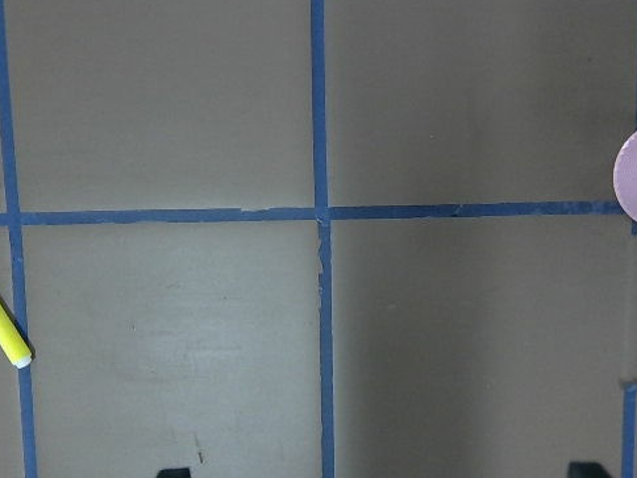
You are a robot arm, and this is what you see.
(1) In three-dimensional space, how far apart are point (333, 44) and point (421, 453) in centimeters? Say it as you would aloud.
Solution: Thirty-three centimetres
(2) depth from camera for point (269, 240)
I need it in centimeters. Say it as you would aloud.
Solution: Forty-seven centimetres
(3) Distance of point (87, 324) from the lens in centimeters? Say it as you would aloud.
Solution: Forty-eight centimetres
(4) Report the depth value at point (592, 38). I need it in centimeters. Say it as you would aloud.
Solution: Forty-six centimetres
(5) For this image, determine the depth of point (333, 44). I need it in centimeters. Say it as you would aloud.
Solution: Forty-six centimetres
(6) What's the range from the camera to point (421, 453) in centimeters? Say it as you would aloud.
Solution: Forty-eight centimetres
